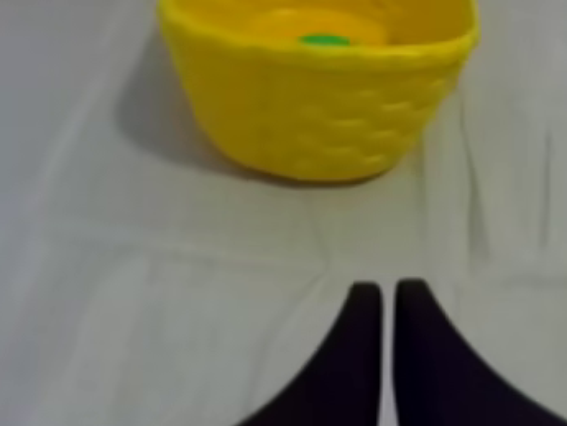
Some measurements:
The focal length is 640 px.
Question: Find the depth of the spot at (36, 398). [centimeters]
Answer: I'd estimate 32.7 cm.

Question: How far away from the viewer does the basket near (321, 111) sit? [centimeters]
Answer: Depth: 36.8 cm.

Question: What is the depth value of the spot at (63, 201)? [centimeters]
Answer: The spot at (63, 201) sits about 42.4 cm away.

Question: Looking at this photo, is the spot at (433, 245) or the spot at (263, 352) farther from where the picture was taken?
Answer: The spot at (433, 245) is the farther one.

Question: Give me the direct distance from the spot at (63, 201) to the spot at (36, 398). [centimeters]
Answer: That's roughly 14.7 cm.

